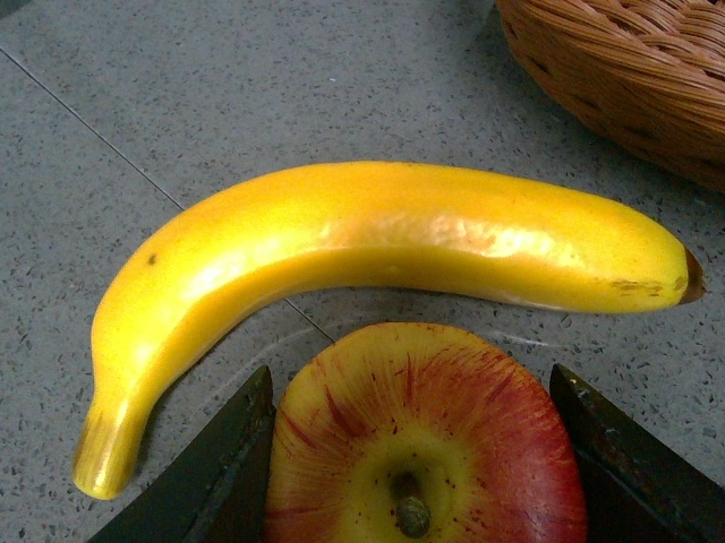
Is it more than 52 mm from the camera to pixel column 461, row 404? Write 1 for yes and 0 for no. 1
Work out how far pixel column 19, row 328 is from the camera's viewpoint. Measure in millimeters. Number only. 172
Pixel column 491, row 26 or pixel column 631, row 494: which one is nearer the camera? pixel column 631, row 494
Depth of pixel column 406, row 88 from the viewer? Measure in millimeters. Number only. 205
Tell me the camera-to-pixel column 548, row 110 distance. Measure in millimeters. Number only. 192
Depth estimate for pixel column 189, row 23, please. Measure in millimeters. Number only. 243
